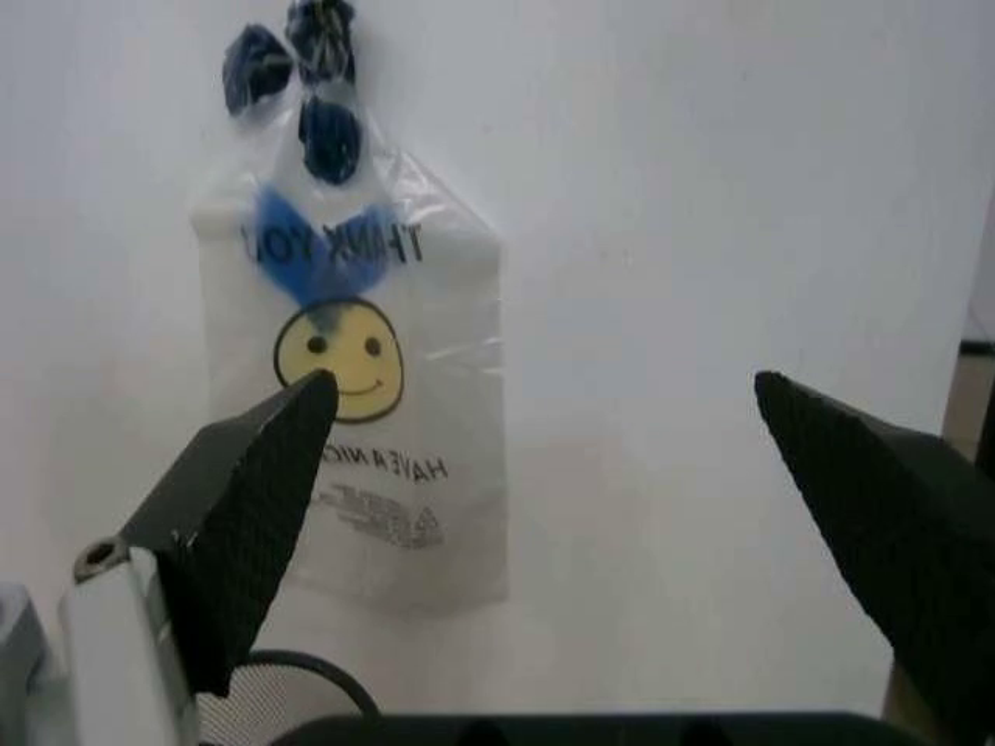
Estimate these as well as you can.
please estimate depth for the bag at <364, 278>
435 millimetres.
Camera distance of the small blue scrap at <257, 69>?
407 millimetres.
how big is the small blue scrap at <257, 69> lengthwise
55 millimetres.
